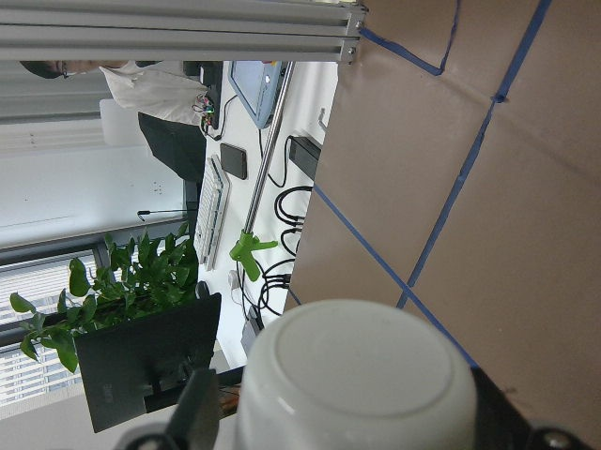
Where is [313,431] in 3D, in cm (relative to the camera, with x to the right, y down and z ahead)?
(0.3, 5.0, 10.4)

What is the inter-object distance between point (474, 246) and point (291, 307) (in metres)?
0.461

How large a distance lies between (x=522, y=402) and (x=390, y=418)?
40.1 cm

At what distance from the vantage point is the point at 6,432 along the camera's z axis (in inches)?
84.90

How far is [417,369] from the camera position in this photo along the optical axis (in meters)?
0.115

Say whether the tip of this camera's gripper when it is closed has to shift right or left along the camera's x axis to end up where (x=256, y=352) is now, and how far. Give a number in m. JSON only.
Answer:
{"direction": "left", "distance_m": 0.024}

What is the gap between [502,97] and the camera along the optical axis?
0.389 m

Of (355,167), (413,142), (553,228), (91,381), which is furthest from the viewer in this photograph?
(91,381)

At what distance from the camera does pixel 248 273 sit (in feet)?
3.335

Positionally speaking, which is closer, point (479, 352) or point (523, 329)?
point (523, 329)

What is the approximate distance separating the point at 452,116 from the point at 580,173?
13.8cm

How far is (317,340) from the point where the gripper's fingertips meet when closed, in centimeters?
4.5

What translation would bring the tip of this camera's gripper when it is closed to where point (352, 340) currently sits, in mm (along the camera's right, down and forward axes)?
(3, -25, -36)

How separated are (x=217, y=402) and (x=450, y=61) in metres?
0.409

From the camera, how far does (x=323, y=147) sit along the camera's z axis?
65.0 centimetres

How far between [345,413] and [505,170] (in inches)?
14.03

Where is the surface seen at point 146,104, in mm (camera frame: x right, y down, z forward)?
(-532, -411, 1486)

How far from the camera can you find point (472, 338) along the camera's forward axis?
0.469m

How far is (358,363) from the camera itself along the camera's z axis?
4.65 inches

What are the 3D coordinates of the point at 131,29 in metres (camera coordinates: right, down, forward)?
(-0.157, -0.180, 0.401)

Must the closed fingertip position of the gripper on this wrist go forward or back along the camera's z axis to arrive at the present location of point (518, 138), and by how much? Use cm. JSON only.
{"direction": "forward", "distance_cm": 22.4}

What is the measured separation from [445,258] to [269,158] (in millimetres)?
453

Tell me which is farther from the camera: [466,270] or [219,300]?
[219,300]

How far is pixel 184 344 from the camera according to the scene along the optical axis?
1.053m

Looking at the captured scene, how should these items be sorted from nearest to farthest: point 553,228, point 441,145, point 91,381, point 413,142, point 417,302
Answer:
point 553,228 → point 441,145 → point 413,142 → point 417,302 → point 91,381

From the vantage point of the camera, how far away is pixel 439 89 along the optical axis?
17.72 inches

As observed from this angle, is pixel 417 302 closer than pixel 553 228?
No
